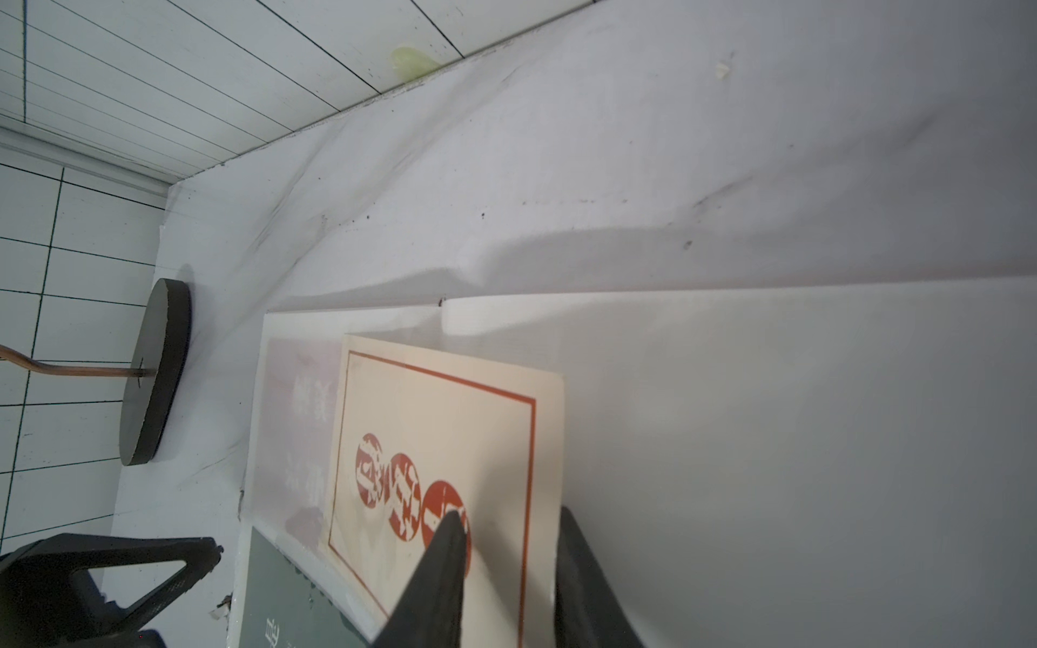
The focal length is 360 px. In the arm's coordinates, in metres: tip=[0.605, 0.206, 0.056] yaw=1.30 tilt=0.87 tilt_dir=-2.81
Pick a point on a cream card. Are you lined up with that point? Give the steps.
Cream card: pixel (408, 451)
Going straight down, the gripper lands at: (516, 526)
Gap right in the image ≈ -0.052 m
Gap up in the image ≈ 0.015 m
Image right, in the arm's axes = (cos(yaw), sin(yaw)) = (cos(1.30), sin(1.30)) = (0.267, 0.964)
Image up, in the arm's axes = (-sin(yaw), cos(yaw)) = (-0.964, 0.267)
Move = gap right · image right + gap up · image up = -0.052 · (0.267, 0.964) + 0.015 · (-0.964, 0.267) = (-0.028, -0.046) m
Goal = tip + move = (0.605, 0.206) + (-0.028, -0.046) = (0.577, 0.160) m
Length of the move = √((-0.028)² + (-0.046)²) = 0.054 m
Lined up (within 0.02 m)? 0.054 ≥ 0.02, so no
